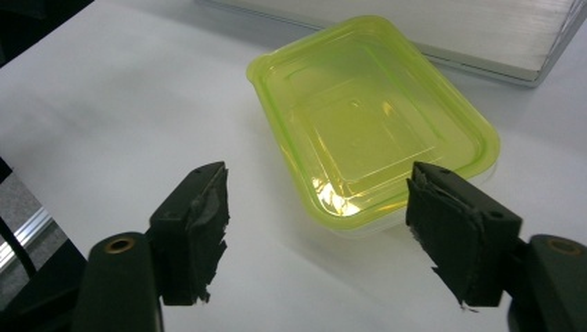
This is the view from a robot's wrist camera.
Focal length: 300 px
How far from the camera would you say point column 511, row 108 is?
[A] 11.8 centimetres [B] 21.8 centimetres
B
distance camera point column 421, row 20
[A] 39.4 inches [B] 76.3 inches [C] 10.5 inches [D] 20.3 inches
C
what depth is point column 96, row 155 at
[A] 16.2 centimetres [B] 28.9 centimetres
B
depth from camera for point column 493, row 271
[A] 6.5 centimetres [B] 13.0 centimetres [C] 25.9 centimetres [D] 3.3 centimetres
A
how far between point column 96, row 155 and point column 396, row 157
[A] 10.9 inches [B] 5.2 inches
A
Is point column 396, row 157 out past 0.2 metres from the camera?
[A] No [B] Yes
A
